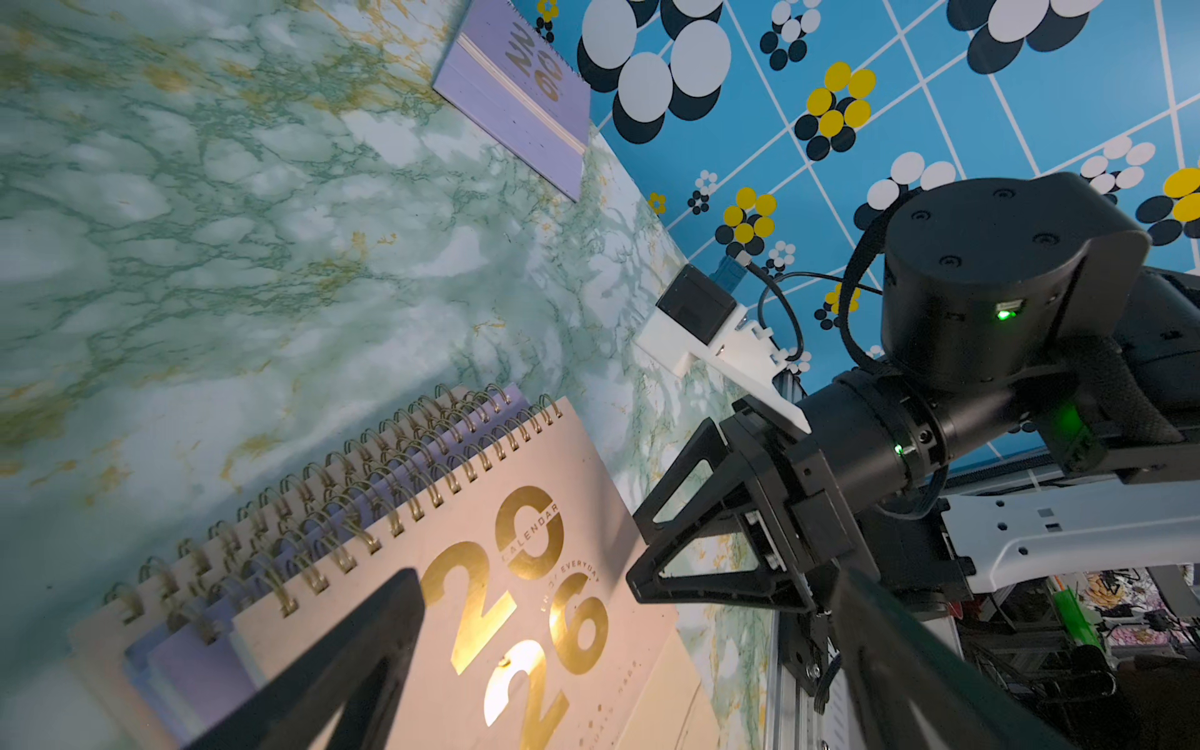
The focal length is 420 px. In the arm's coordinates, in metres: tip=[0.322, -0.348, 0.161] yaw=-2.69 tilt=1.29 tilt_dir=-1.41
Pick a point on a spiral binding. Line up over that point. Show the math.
Spiral binding: at (264, 548)
Going straight down, the gripper lands at: (436, 636)
Gap right in the image ≈ -0.054 m
Gap up in the image ≈ 0.023 m
Image right, in the arm's axes = (cos(yaw), sin(yaw)) = (cos(-2.69), sin(-2.69)) = (-0.900, -0.436)
Image up, in the arm's axes = (-sin(yaw), cos(yaw)) = (0.436, -0.900)
Move = gap right * image right + gap up * image up = -0.054 * (-0.900, -0.436) + 0.023 * (0.436, -0.900) = (0.059, 0.003) m
Target = tip + move = (0.322, -0.348) + (0.059, 0.003) = (0.381, -0.345) m
Length of the move = sqrt(0.059^2 + 0.003^2) = 0.059 m
Already lined up (within 0.02 m)? 0.059 >= 0.02, so no
